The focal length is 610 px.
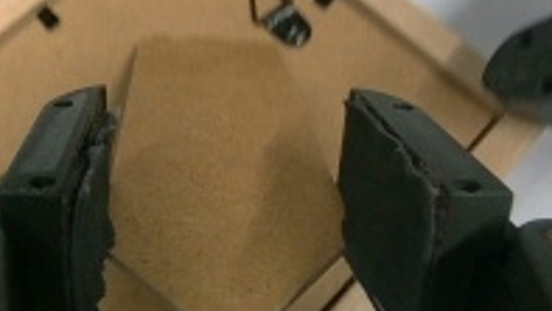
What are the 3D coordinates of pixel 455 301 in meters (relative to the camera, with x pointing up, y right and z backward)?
(-0.016, 0.019, -0.072)

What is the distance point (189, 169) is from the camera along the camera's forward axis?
0.319 feet

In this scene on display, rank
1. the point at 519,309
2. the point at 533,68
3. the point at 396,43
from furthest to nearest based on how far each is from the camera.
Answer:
the point at 396,43
the point at 533,68
the point at 519,309

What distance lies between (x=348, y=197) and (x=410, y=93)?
69 millimetres

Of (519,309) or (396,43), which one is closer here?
(519,309)

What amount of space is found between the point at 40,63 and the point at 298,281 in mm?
90

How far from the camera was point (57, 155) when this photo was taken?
0.235ft

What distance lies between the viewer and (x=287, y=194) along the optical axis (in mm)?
99

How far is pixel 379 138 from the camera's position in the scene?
8.3 cm

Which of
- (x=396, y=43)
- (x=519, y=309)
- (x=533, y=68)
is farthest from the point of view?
(x=396, y=43)

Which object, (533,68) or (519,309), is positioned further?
(533,68)

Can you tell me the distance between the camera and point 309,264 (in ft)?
0.317

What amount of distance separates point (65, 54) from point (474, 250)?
112 millimetres

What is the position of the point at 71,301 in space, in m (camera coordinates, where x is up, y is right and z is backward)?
(-0.017, -0.024, -0.070)

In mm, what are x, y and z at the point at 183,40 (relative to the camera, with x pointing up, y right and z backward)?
(29, -23, -149)

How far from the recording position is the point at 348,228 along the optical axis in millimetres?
96

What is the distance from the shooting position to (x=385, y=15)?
15.9cm

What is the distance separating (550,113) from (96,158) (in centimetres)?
10.2

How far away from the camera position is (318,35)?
15.9cm

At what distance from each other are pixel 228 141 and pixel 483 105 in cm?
8.1

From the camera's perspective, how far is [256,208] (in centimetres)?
9.7
